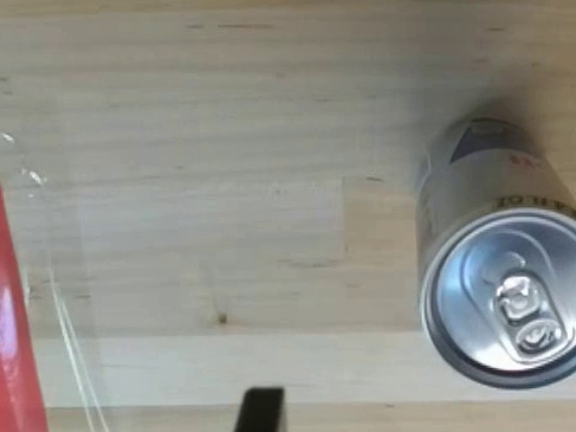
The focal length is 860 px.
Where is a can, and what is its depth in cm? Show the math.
Location: (513, 253)
Edge pixels: (421, 316), (575, 204)
Apparent size = √((575 - 421)² + (316 - 204)²) = 190 px
True size ≈ 4.9 cm
Distance = focal length × true size / apparent size = 860 × 4.9 / 190 = 22.2 cm
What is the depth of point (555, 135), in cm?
34.0
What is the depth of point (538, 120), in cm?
33.8
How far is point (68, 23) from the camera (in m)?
0.33
